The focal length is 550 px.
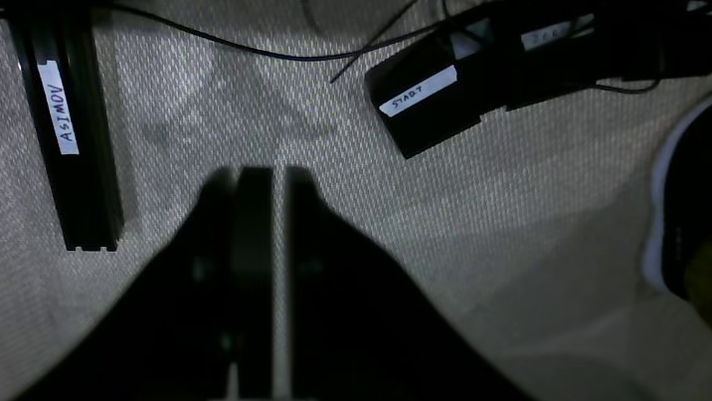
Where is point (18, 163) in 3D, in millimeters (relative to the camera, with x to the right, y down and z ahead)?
(-345, -38, 528)

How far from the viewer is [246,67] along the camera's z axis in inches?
20.82

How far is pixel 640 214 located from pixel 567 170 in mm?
130

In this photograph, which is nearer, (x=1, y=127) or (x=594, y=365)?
(x=1, y=127)

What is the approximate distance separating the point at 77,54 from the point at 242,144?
0.176 m

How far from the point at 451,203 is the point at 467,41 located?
7.52 inches

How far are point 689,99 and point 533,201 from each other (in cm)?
18.9

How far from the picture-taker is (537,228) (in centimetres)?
69.2

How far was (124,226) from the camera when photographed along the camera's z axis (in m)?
0.590

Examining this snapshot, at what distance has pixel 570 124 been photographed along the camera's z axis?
0.627m

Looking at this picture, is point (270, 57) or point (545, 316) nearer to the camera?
point (270, 57)

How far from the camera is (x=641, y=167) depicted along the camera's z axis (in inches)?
26.36

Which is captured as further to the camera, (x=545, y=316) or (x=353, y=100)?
(x=545, y=316)

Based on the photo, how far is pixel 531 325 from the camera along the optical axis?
78.7 centimetres

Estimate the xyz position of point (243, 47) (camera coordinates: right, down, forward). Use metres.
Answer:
(-0.108, -0.144, 0.518)

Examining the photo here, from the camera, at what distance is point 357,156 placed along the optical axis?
1.961 ft

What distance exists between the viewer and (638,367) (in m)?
0.880

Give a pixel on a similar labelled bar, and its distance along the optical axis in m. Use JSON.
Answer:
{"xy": [67, 115], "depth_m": 0.485}
